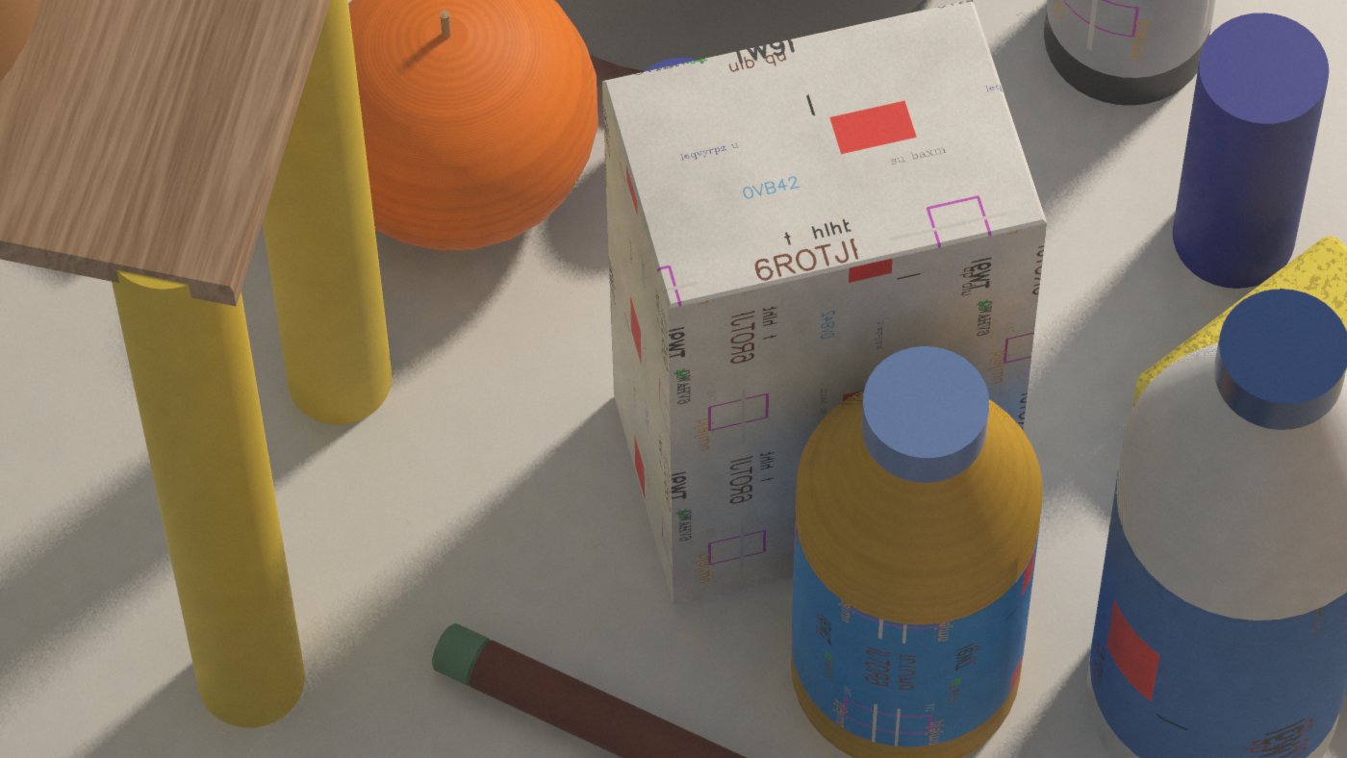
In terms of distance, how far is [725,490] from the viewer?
1312 millimetres

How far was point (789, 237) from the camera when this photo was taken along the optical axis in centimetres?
122.8

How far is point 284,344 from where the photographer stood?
1.37 meters

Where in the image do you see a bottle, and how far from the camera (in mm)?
(1231, 547), 1214 mm

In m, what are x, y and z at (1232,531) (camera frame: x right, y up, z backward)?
(0.131, -0.036, -1.212)

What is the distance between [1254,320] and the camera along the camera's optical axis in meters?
1.19

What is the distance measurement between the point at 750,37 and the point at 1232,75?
0.16 meters

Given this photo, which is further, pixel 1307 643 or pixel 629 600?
pixel 629 600

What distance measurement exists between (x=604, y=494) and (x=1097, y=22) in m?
0.19

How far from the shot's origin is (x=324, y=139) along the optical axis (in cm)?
126.0

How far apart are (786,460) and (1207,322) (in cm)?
15.6

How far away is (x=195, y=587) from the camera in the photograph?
1.28 meters

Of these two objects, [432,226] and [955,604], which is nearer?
[955,604]

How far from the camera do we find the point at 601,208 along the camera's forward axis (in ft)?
4.66

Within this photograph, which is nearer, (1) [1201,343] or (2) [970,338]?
(2) [970,338]

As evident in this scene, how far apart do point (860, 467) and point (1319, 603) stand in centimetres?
11.4

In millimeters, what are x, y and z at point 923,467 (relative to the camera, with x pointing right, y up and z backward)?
(59, -21, -1222)

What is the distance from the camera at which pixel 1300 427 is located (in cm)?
118.8
